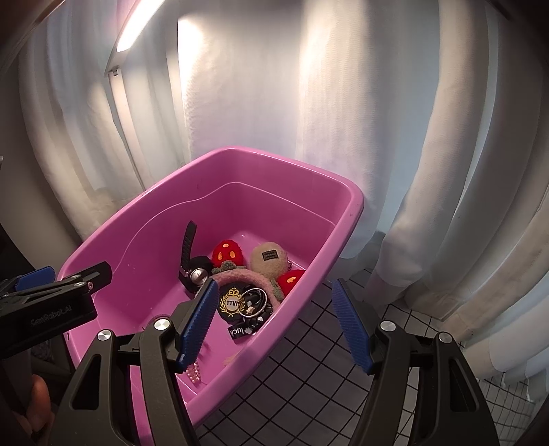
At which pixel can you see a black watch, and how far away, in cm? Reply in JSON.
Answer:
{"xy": [188, 252], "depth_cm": 30.2}

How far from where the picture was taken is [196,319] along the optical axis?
0.080 metres

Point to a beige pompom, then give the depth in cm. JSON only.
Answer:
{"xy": [268, 257], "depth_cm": 34.5}

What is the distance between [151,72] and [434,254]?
0.644 meters

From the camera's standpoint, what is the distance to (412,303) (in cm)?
29.9

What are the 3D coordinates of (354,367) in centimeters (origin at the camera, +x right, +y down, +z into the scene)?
(12.3, 21.7, 27.0)

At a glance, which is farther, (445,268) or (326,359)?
(326,359)

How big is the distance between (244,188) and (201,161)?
0.268ft

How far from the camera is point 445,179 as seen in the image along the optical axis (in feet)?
0.485

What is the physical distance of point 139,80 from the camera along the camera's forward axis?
305 millimetres

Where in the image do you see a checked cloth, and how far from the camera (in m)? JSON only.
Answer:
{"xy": [326, 377], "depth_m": 0.260}

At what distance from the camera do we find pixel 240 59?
21.7 cm

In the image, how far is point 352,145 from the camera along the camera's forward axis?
191 mm

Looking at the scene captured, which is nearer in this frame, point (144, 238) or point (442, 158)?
point (442, 158)

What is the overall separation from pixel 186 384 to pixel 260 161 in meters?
0.343

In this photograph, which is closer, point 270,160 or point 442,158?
point 442,158

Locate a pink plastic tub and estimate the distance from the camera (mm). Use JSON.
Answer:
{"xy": [347, 223], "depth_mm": 202}

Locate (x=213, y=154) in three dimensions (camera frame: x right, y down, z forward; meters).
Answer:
(-0.097, -0.118, 0.298)

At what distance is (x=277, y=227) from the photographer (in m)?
0.338

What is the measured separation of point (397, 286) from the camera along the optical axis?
0.893 feet

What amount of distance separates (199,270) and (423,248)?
0.325 meters
